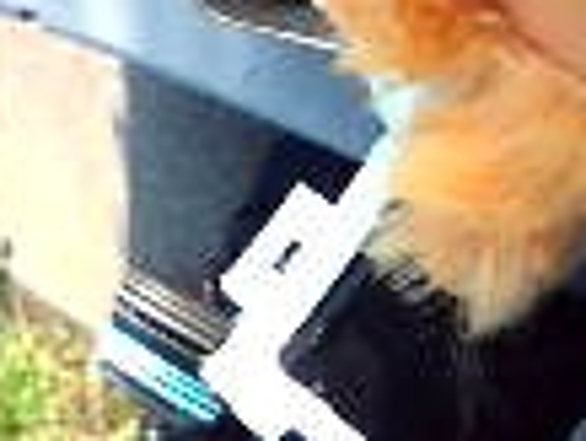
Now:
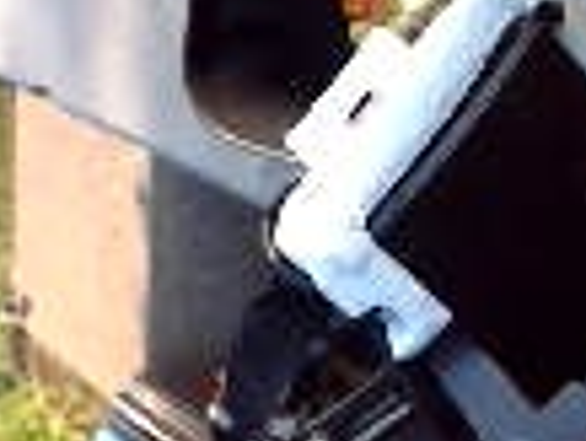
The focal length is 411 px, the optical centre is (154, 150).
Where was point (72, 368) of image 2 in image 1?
[57, 306]
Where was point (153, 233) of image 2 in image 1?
[132, 159]
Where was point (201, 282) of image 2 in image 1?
[181, 208]
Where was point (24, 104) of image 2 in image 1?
[1, 38]
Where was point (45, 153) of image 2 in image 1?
[20, 91]
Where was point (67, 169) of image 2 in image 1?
[43, 104]
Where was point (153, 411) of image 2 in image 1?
[159, 302]
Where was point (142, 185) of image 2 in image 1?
[119, 114]
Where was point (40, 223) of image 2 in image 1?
[17, 162]
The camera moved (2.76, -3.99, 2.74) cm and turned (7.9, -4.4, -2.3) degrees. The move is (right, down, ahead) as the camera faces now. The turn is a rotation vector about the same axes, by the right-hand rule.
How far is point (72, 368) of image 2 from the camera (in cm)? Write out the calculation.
Same point in image 1: (57, 306)
Lens distortion: too large to triangulate
Depth by eye ≈ 185.4 cm
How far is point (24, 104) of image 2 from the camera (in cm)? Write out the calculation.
Same point in image 1: (1, 38)
Lens distortion: too large to triangulate
Depth by eye ≈ 150.3 cm
